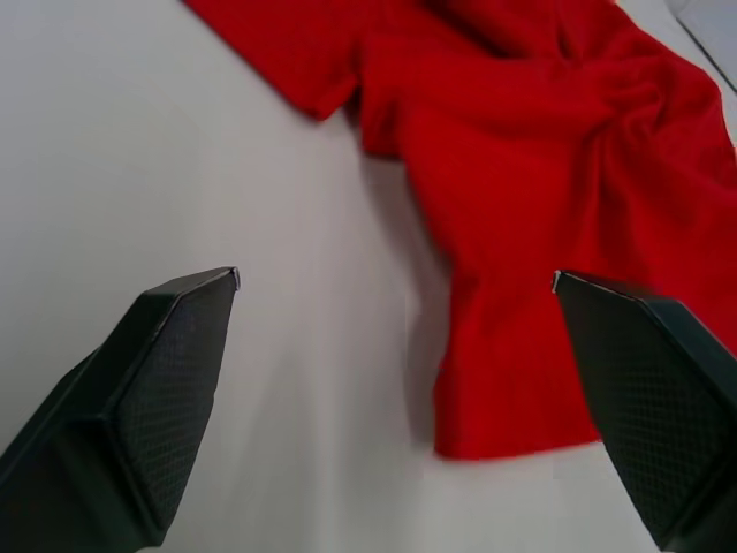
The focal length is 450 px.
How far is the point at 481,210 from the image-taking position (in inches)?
7.31

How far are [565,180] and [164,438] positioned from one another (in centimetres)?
21.5

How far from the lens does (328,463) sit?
0.426 ft

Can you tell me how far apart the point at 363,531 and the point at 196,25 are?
202 millimetres

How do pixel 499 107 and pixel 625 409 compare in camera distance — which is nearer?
pixel 625 409

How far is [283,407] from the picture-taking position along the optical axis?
133 mm

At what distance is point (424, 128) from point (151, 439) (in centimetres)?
16.4

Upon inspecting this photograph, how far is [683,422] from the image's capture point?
0.06 metres

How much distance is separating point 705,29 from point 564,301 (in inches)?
19.46

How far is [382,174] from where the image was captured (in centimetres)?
19.0

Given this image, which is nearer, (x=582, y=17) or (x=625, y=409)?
(x=625, y=409)

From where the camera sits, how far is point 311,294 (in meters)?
0.15

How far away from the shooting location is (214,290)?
0.09m

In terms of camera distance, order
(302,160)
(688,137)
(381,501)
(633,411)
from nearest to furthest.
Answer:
(633,411) → (381,501) → (302,160) → (688,137)

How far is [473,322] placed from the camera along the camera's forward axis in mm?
154

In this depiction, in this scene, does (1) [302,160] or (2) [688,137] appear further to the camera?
(2) [688,137]

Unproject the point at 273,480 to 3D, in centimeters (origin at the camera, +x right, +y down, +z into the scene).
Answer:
(-2.6, 5.7, 12.2)

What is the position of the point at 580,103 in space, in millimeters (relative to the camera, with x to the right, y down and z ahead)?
(112, -90, 236)

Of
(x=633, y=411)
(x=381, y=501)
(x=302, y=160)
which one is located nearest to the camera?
(x=633, y=411)

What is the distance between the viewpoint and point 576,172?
22.9 cm

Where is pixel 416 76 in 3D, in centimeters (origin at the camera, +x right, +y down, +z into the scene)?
(2.1, -8.8, 20.2)

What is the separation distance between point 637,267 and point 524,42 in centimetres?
14.0

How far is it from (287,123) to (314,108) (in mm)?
13
